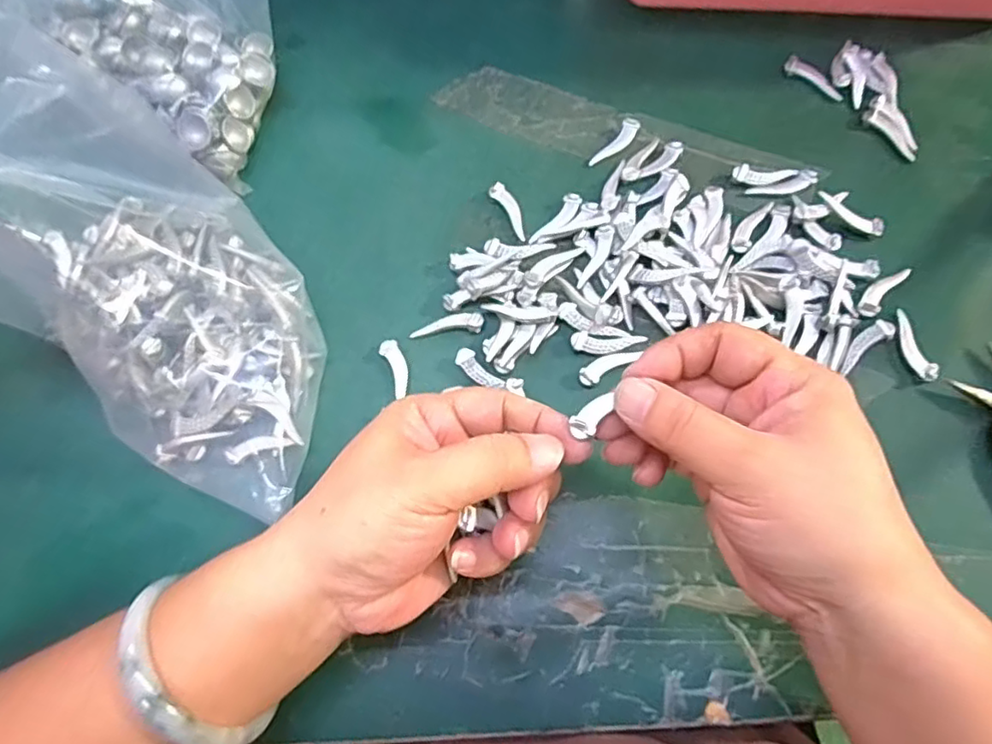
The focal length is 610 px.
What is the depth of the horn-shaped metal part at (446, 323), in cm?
32.5
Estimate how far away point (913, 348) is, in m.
0.304
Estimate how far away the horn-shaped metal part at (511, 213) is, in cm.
34.9
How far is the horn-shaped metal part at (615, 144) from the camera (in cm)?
36.2
